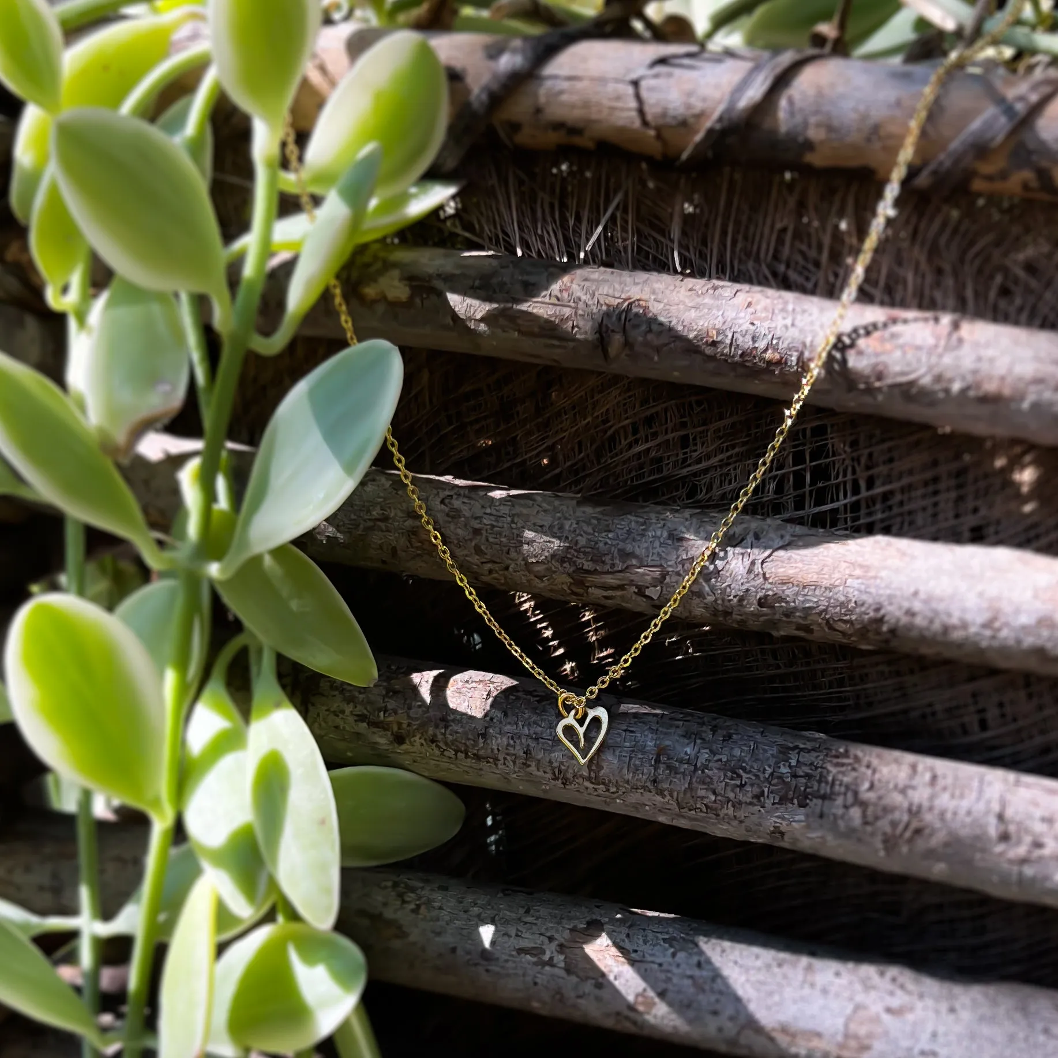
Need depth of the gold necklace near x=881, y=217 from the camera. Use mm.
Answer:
About 269 millimetres.
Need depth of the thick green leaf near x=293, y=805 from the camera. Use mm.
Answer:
About 269 millimetres.
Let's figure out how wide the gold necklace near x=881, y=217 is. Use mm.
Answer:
About 113 millimetres.
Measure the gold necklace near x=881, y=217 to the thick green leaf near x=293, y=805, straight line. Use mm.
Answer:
About 154 millimetres.
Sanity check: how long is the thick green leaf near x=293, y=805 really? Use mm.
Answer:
About 49 millimetres.
